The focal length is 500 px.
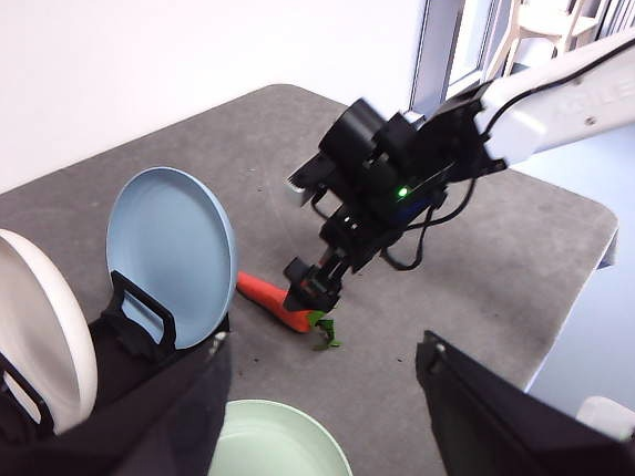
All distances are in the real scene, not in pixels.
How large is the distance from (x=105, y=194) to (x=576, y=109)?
707 mm

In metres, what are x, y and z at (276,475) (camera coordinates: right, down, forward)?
(-0.039, 0.225, 0.474)

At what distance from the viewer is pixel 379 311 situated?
0.653 meters

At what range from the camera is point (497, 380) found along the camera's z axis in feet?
0.331

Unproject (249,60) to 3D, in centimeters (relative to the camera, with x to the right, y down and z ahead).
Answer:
(-15.5, -40.8, 116.9)

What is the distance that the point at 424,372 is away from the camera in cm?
12.5

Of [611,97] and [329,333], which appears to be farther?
[329,333]

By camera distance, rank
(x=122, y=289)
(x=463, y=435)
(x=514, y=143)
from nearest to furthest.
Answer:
(x=463, y=435)
(x=514, y=143)
(x=122, y=289)

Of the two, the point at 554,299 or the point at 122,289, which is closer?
the point at 122,289

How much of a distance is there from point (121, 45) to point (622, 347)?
1623mm

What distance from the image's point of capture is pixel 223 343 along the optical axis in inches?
4.83

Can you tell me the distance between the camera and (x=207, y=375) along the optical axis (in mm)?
109

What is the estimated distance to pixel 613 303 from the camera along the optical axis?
172.6 centimetres

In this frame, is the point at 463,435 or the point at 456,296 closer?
the point at 463,435

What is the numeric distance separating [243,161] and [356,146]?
1.758 ft

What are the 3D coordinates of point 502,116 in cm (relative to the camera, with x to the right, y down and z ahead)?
(14.3, -9.4, 38.9)

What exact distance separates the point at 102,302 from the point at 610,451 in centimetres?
66.8

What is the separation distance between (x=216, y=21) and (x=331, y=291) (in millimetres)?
752

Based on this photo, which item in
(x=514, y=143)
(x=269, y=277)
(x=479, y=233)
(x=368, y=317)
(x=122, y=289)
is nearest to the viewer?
(x=514, y=143)

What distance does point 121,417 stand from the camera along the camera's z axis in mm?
87

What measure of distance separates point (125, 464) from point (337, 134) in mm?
385

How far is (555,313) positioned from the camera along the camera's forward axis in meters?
0.660

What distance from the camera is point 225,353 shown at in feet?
0.404
